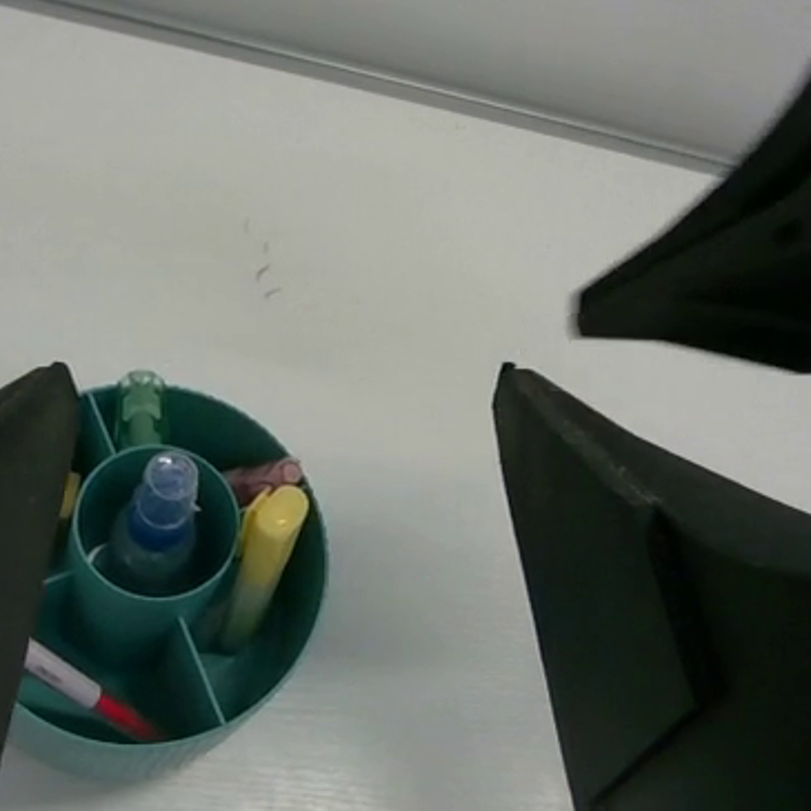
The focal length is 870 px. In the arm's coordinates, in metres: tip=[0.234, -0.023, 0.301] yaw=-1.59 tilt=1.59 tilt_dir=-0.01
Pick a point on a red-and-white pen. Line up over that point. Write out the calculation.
Red-and-white pen: pixel (85, 694)
Where the gripper would land: (104, 760)
Offset right in the image ≈ -0.013 m
Offset up in the image ≈ 0.015 m
Image right, in the arm's axes = (cos(yaw), sin(yaw)) = (cos(-1.59), sin(-1.59)) = (-0.019, -1.000)
Image up, in the arm's axes = (-sin(yaw), cos(yaw)) = (1.000, -0.019)
Move = offset right * image right + offset up * image up = -0.013 * (-0.019, -1.000) + 0.015 * (1.000, -0.019) = (0.015, 0.013) m
New position = tip + move = (0.234, -0.023) + (0.015, 0.013) = (0.249, -0.010) m
Length of the move = sqrt(0.015^2 + 0.013^2) = 0.01985 m
Lined up to begin with (within 0.02 m)? 0.01985 < 0.02, so yes
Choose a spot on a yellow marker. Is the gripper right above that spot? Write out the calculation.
Yellow marker: pixel (263, 556)
Where the gripper would land: (104, 760)
Offset right in the image ≈ 0.040 m
Offset up in the image ≈ 0.051 m
Image right, in the arm's axes = (cos(yaw), sin(yaw)) = (cos(-1.59), sin(-1.59)) = (-0.019, -1.000)
Image up, in the arm's axes = (-sin(yaw), cos(yaw)) = (1.000, -0.019)
Move = offset right * image right + offset up * image up = 0.040 * (-0.019, -1.000) + 0.051 * (1.000, -0.019) = (0.050, -0.041) m
New position = tip + move = (0.234, -0.023) + (0.050, -0.041) = (0.284, -0.064) m
Length of the move = sqrt(0.050^2 + (-0.041)^2) = 0.065 m
Lined up (within 0.02 m)? 0.065 >= 0.02, so no
